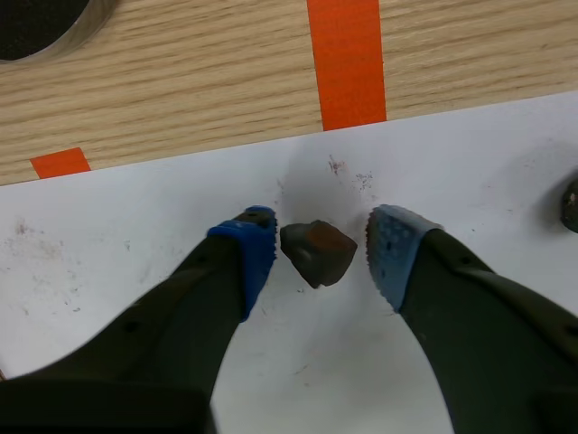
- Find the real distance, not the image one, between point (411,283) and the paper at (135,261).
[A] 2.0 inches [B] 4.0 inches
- B
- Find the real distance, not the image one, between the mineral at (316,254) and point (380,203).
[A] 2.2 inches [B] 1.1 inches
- B
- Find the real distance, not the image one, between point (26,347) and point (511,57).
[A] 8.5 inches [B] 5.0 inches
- A
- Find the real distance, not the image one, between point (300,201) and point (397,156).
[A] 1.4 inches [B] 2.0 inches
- A
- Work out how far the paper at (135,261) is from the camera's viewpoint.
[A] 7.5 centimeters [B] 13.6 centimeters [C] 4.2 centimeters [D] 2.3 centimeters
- B
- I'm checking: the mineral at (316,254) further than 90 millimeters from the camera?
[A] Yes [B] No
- A
